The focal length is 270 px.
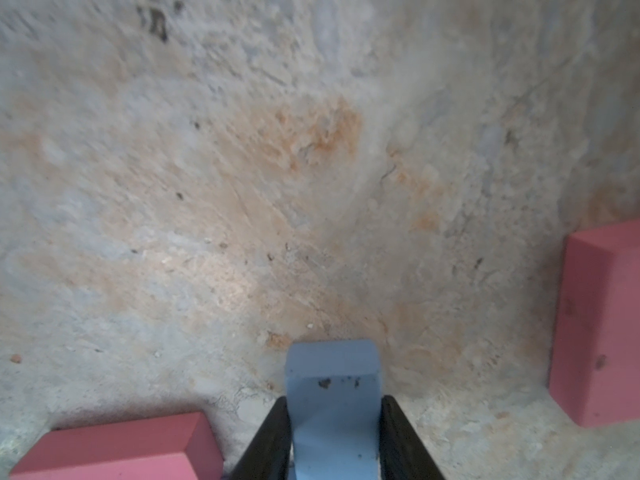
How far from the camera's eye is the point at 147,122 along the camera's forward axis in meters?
0.07

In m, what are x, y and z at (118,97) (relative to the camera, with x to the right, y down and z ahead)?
(-0.048, -0.032, 0.069)

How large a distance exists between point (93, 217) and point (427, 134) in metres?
0.09

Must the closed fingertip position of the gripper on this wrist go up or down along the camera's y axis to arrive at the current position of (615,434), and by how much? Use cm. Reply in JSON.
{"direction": "down", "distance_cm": 2.2}

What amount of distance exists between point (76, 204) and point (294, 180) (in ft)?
0.20

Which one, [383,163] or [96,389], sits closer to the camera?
[383,163]

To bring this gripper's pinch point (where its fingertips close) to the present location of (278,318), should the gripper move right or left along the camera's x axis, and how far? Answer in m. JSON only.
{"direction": "left", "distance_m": 0.019}

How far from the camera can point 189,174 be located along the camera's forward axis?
0.07 meters

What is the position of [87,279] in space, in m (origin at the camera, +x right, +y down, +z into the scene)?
(-0.070, 0.011, 0.085)

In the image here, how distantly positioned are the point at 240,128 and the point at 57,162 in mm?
48

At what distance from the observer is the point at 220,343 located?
0.09 m

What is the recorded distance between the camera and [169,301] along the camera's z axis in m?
0.09

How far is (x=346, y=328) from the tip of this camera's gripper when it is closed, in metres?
0.03

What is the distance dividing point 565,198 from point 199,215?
4.13 inches

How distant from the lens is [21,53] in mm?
67

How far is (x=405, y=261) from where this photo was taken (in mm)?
82

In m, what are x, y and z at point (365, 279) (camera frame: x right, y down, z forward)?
(0.014, 0.012, 0.084)

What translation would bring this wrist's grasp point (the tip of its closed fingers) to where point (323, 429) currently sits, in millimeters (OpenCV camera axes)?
(-4, -2, -13)

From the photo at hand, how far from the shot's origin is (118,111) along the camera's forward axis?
0.229ft

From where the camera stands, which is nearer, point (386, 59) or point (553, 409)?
point (386, 59)

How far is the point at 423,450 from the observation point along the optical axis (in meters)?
0.07

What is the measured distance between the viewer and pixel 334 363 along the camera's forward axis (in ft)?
0.26

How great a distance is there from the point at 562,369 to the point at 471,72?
95 mm

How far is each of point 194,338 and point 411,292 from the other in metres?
0.07
